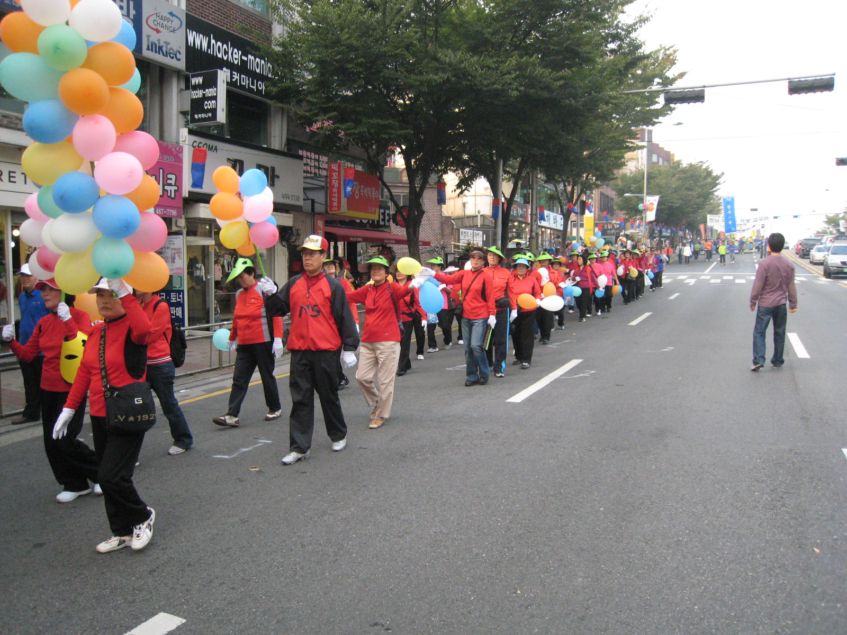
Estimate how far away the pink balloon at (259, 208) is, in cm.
614.1
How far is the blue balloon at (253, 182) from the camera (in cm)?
616.4
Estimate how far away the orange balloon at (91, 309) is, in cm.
459.0
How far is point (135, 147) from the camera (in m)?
4.527
